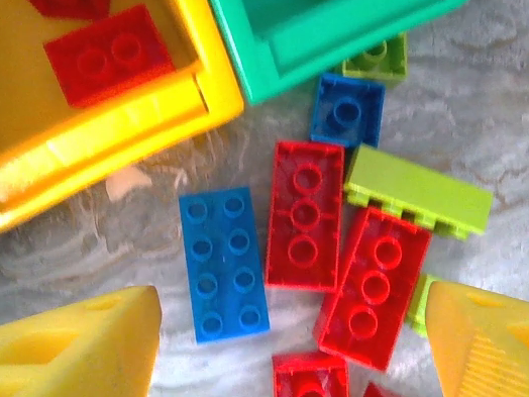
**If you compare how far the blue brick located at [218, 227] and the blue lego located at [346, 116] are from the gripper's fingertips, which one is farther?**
The blue lego.

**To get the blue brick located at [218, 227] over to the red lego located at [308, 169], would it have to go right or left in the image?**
Right.

